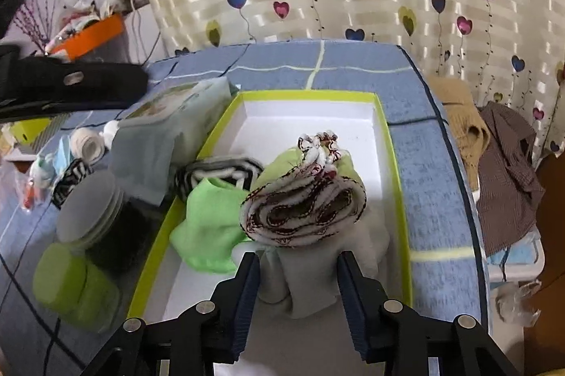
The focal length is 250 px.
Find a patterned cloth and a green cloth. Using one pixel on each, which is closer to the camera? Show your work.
Patterned cloth: at (312, 202), depth ≈ 10.9 cm
Green cloth: at (205, 239), depth ≈ 14.6 cm
Comparison: 10.9 < 14.6
Answer: patterned cloth
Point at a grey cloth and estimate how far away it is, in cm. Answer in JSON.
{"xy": [512, 190], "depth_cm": 44.1}
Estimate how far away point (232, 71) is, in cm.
40.5
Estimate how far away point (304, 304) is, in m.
0.117
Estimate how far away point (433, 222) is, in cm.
16.9
